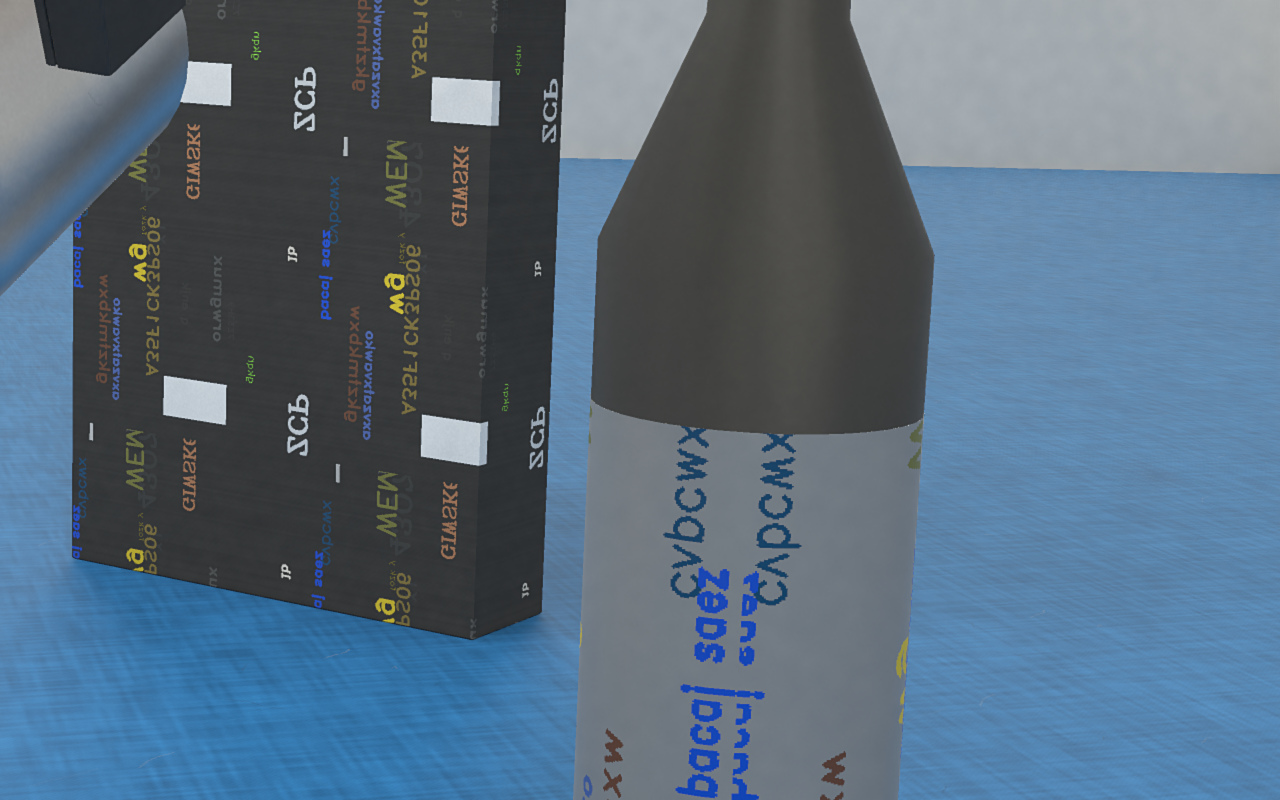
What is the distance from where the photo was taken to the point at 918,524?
1.093m

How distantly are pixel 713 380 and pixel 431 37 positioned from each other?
1.267 ft

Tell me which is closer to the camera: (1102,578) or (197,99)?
(197,99)

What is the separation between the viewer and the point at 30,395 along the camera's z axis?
1327 millimetres

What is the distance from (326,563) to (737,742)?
16.56 inches

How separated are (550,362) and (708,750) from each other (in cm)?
40.3

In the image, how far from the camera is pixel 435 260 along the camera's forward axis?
842 millimetres

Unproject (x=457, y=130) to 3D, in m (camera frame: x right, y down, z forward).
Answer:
(-0.067, -0.099, 0.830)

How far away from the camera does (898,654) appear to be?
50.8cm

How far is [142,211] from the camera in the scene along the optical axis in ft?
2.980

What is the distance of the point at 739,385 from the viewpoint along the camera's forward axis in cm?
47.7

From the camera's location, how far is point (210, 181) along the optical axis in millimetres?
890

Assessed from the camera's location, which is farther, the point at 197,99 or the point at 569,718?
the point at 197,99

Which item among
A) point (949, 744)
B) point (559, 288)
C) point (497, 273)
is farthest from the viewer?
point (559, 288)

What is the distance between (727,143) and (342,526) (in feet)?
1.420

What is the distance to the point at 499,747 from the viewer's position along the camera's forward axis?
0.734 m

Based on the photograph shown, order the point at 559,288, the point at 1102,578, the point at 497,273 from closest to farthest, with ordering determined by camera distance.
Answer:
the point at 497,273, the point at 1102,578, the point at 559,288

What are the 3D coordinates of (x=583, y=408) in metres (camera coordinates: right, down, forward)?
(-0.034, 0.005, 1.371)

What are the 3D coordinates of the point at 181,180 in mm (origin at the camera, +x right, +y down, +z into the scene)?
(-182, -87, 897)

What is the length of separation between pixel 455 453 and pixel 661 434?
37.1cm

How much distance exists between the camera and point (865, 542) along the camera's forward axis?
491 millimetres

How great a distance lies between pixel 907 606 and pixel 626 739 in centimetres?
7.0
